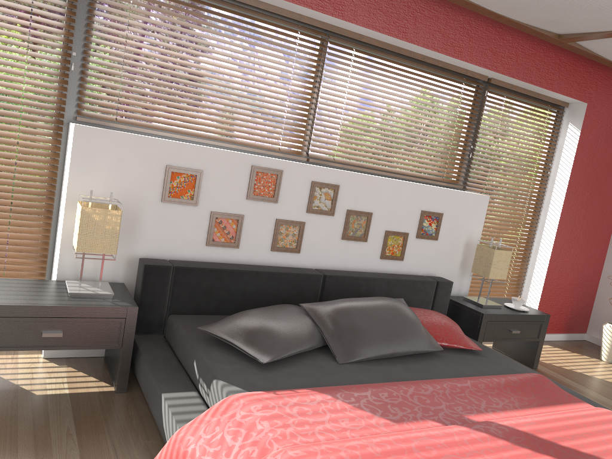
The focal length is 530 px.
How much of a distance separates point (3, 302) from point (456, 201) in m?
2.91

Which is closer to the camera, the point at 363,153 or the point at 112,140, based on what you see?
the point at 112,140

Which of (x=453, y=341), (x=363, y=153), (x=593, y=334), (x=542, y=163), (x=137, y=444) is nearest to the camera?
(x=137, y=444)

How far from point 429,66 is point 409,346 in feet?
7.07

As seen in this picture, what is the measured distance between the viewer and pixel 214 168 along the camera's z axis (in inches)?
116

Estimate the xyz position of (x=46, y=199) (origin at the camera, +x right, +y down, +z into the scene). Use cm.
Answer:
(-139, -16, 285)

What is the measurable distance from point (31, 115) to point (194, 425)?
1.86 metres

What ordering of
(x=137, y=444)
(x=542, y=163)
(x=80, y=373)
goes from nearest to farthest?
(x=137, y=444), (x=80, y=373), (x=542, y=163)

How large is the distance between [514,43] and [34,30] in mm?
3202

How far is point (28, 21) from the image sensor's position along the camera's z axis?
106 inches

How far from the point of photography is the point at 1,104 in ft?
8.75

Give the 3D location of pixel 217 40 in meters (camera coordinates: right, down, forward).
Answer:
(-0.52, -1.10, 3.09)

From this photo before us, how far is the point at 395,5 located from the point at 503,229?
7.01 ft

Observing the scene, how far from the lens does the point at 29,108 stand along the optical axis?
2.73 m

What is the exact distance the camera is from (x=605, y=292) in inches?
197

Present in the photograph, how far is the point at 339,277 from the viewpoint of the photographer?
327 cm

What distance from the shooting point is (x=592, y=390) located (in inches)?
146

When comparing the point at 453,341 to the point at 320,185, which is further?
the point at 320,185

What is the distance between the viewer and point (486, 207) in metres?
4.01

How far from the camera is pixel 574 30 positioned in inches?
138

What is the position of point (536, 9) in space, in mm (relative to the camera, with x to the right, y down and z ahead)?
(1360, -1300, 3130)

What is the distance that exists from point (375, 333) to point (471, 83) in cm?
239

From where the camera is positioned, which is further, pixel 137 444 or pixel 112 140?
pixel 112 140
